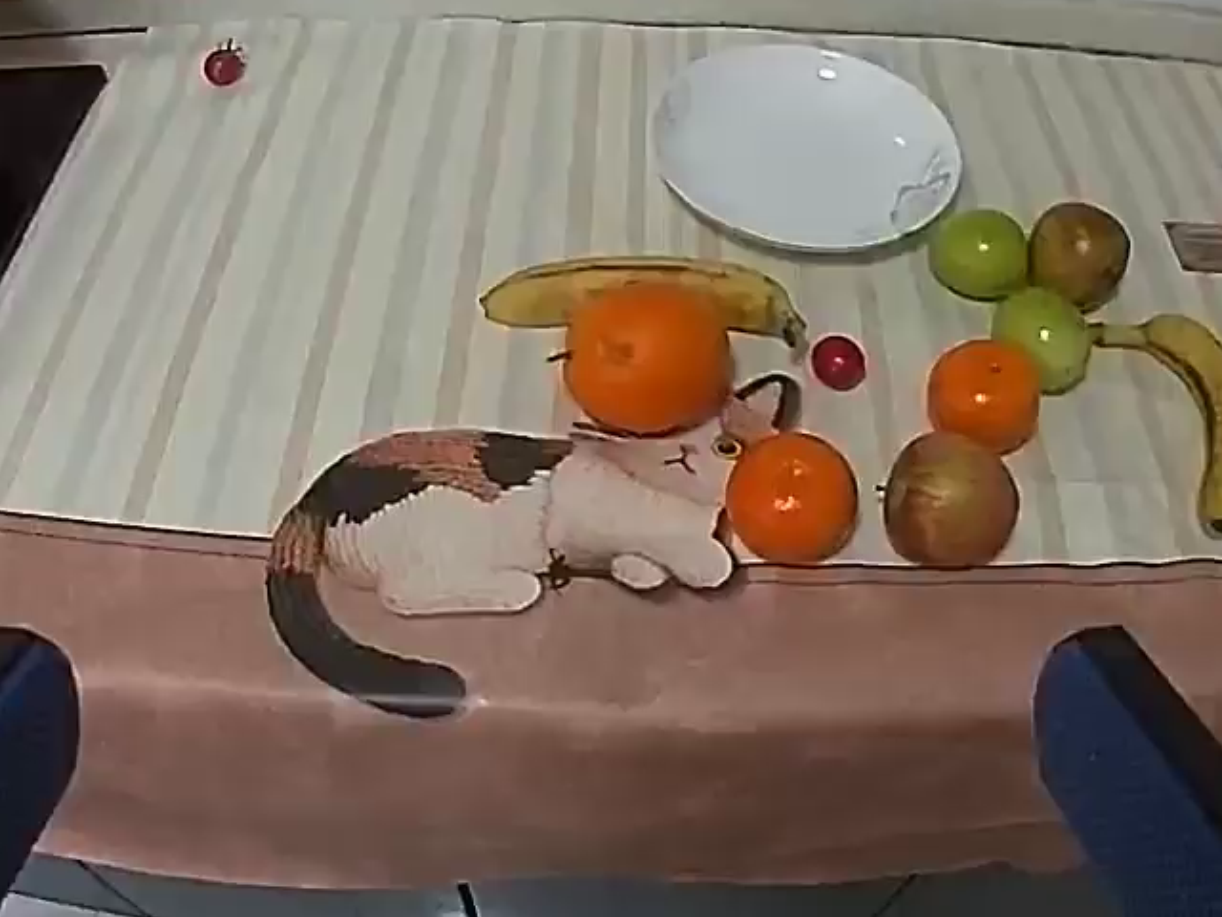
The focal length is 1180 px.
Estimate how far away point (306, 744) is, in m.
0.539
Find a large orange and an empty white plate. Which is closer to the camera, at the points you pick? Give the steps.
Large orange: pixel (644, 354), depth ~ 58.8 cm
Empty white plate: pixel (806, 148), depth ~ 79.4 cm
Depths: 58.8 < 79.4
Answer: large orange
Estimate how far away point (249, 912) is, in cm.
103.6
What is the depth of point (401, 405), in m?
0.653
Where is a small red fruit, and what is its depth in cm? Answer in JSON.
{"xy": [841, 358], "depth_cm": 64.9}
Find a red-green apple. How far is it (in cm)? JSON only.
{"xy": [949, 501], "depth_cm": 53.7}
